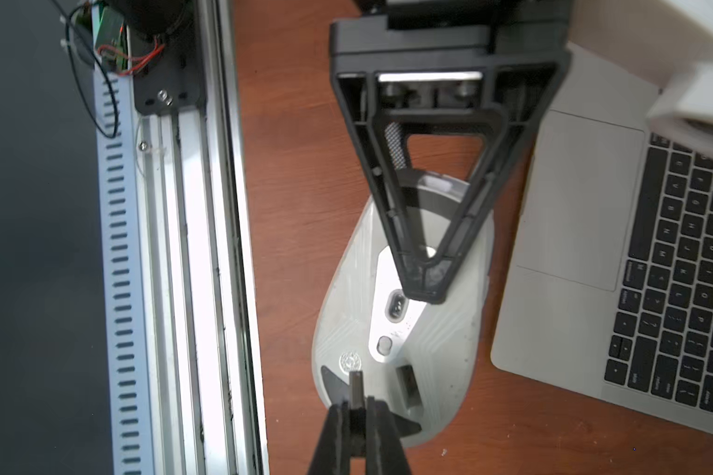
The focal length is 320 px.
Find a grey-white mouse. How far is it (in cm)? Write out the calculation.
Location: (440, 337)
Edges: (321, 308), (479, 335)
Size in the image = sqrt((479 - 321)^2 + (335 - 308)^2) = 160 px
Actual size ≈ 6.3 cm
Depth = focal length * actual size / size in the image = 320 * 6.3 / 160 = 12.6 cm
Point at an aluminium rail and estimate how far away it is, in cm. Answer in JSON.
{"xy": [197, 260], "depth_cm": 30.5}
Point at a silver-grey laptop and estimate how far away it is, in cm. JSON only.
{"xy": [556, 318], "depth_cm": 27.2}
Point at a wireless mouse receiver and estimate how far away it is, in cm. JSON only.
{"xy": [355, 391], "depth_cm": 9.7}
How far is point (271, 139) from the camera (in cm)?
30.7
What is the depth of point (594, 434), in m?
0.269
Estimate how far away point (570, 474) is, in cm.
26.9
